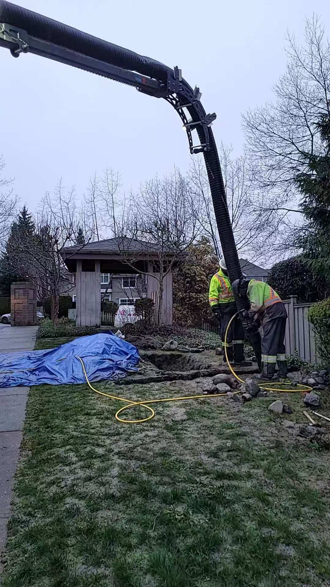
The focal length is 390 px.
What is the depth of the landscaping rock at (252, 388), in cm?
505.5
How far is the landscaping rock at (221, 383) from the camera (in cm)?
575.8
